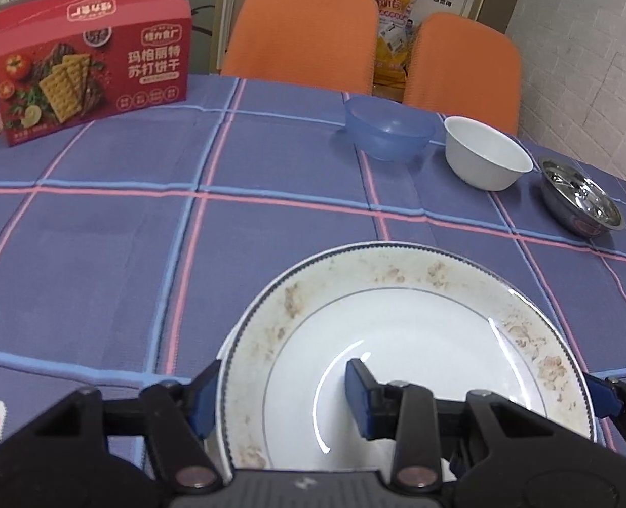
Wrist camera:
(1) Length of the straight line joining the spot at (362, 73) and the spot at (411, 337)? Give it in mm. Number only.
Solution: 825
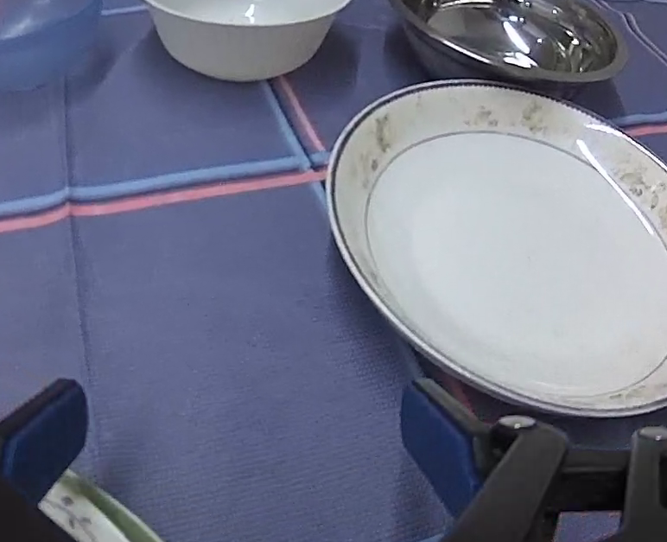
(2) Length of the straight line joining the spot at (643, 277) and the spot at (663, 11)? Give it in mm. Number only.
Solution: 369
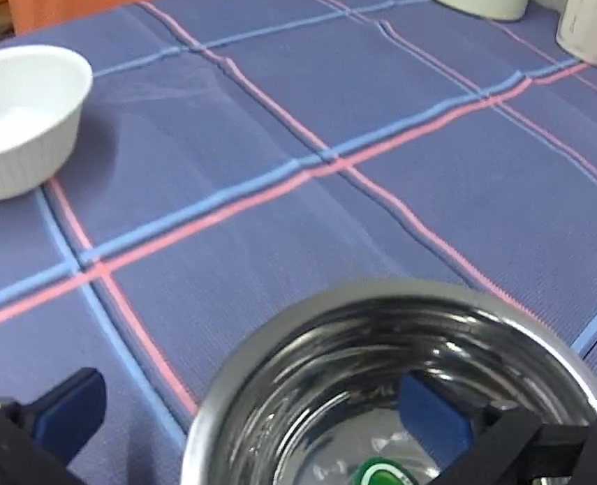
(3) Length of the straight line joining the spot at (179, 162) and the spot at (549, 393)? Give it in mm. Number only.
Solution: 217
